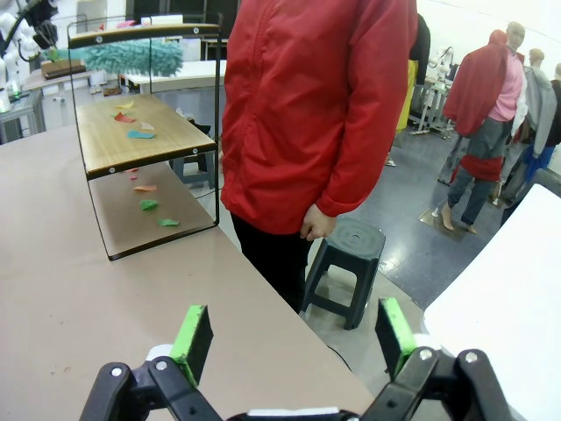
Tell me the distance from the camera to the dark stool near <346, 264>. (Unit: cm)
126.8
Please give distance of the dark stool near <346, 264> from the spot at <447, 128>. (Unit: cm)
415.4
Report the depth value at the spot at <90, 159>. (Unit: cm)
40.1
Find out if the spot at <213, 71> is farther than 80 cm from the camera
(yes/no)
yes
